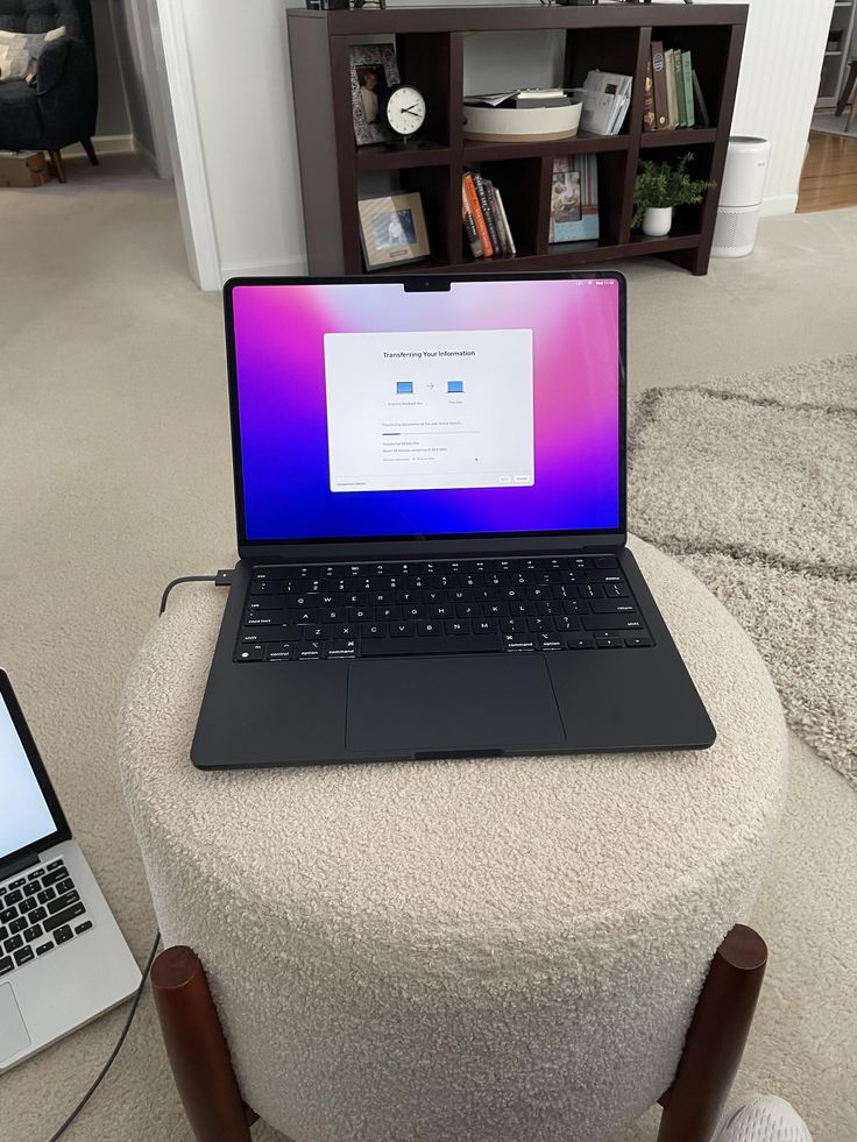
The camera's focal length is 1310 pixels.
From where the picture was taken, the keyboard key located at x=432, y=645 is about 35 in away.
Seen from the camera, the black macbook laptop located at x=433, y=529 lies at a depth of 39 in.
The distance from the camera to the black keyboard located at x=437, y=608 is 36 in.
